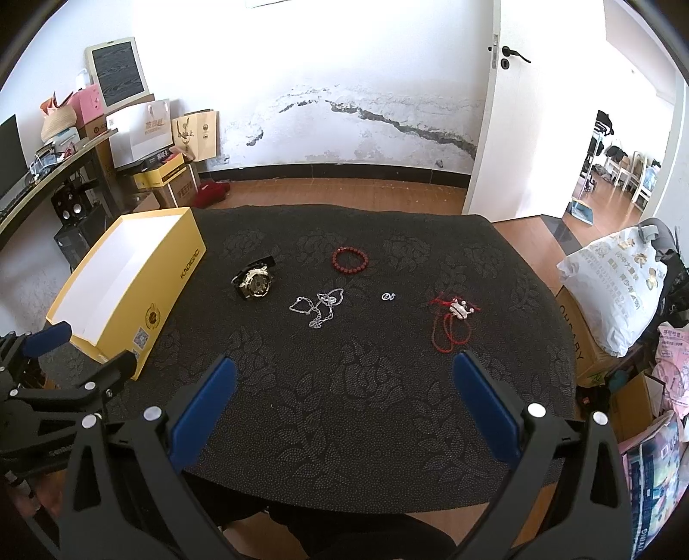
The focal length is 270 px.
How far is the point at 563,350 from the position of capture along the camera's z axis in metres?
0.323

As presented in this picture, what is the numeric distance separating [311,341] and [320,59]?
156.1 centimetres

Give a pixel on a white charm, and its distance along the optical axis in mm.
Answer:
(458, 310), 384 mm

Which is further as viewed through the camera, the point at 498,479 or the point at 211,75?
the point at 211,75

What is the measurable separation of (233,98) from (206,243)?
4.559 feet

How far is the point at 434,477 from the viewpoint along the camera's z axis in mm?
227

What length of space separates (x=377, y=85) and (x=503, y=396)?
164.7cm

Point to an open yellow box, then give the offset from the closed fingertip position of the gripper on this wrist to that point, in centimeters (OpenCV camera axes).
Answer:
[181, 271], offset (-30.0, -5.6, 28.1)

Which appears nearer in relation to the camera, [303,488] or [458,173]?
[303,488]

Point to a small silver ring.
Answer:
(388, 297)

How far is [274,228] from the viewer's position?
540 millimetres

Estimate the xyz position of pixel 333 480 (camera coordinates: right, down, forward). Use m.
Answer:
(-0.014, 0.219, 0.231)

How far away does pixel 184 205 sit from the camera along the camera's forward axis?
4.634 ft

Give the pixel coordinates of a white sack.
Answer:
[620, 280]

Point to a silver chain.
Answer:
(320,308)

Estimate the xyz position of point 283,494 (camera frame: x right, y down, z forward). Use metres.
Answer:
(-0.069, 0.236, 0.216)

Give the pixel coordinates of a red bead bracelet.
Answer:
(350, 259)

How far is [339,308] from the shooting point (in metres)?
0.397

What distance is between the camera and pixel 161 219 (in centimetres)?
43.7

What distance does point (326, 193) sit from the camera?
1.544m

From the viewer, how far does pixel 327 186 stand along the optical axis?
1597 millimetres

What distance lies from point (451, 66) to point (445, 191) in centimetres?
84.0

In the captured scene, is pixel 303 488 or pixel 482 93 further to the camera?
pixel 482 93
